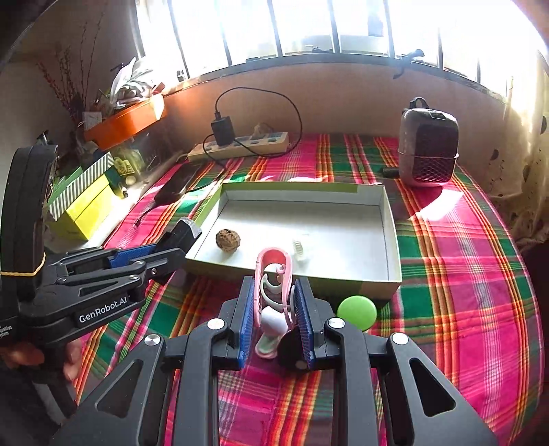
Which direction should the brown walnut be pushed, away from the camera or toward the camera, so it ends up the same distance from the lens as the pink clip? toward the camera
If each half of the frame held a separate inventory, which half's inventory, left or right, would contain the green disc? right
If a strip of tape covers one side edge of the picture far enough to hide the brown walnut but not the green disc, which edge is it on: right or left? left
Suppose a half-photo thumbnail must exclude the part of the tray at (391, 233). Which half, right or left, should it show? left
Would the tray at (391, 233) get closer to the centre if the camera's view shifted right? yes
If a horizontal line swept down the image from its top edge, which would it touch first, the brown walnut or the green disc? the brown walnut
